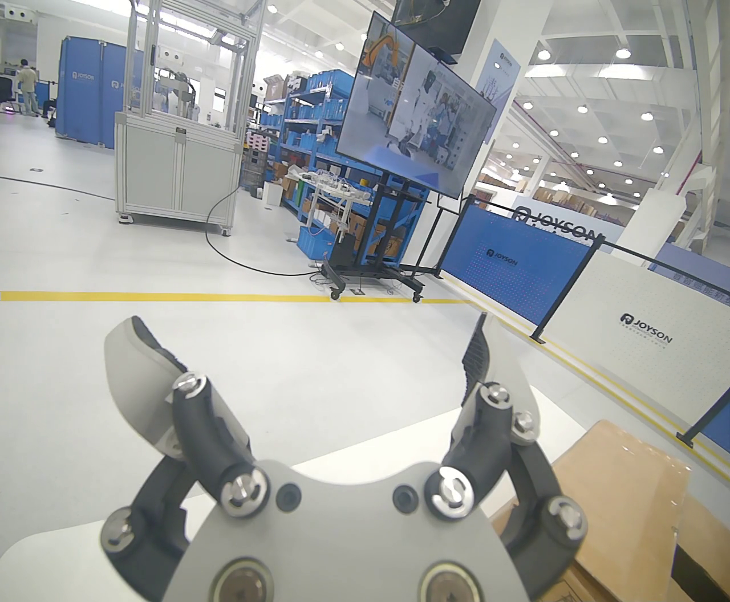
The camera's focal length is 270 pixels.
How far away does the box @ (623, 474) sit from the point where this was shot? I need it in centimeters. Round it. Write numbers in words.
Answer: Thirty centimetres
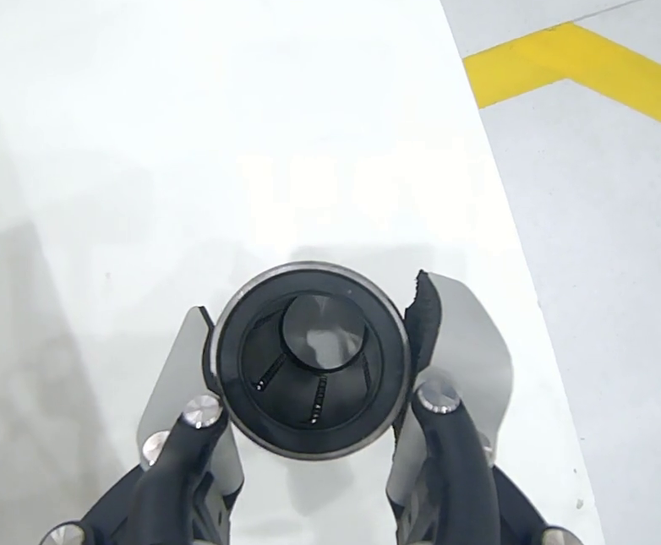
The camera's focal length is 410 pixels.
How far away does the white table @ (98, 159) sit from the point where this was shot? I need it in centimeters. Round it. Write numbers in words.
Answer: Seventeen centimetres
